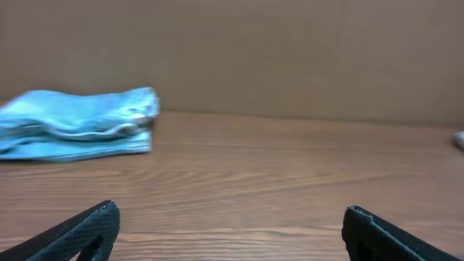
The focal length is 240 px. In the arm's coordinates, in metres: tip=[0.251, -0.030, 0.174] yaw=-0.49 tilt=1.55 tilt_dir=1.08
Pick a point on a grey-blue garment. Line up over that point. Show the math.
Grey-blue garment: at (61, 127)
Spot straight below the gripper: below the picture
Gap right in the picture ≈ -0.267 m
Gap up in the picture ≈ 0.273 m
Picture right, in the arm's axes = (cos(yaw), sin(yaw)) = (cos(-0.49), sin(-0.49)) = (0.882, -0.471)
Picture up, in the arm's axes = (-sin(yaw), cos(yaw)) = (0.471, 0.882)
Move = gap right · picture right + gap up · picture up = -0.267 · (0.882, -0.471) + 0.273 · (0.471, 0.882) = (-0.107, 0.367) m
Target = tip + move = (0.251, -0.030) + (-0.107, 0.367) = (0.144, 0.337) m
Length of the move = √((-0.107)² + 0.367²) = 0.382 m
Lined up before the move (within 0.02 m)? 0.382 ≥ 0.02, so no
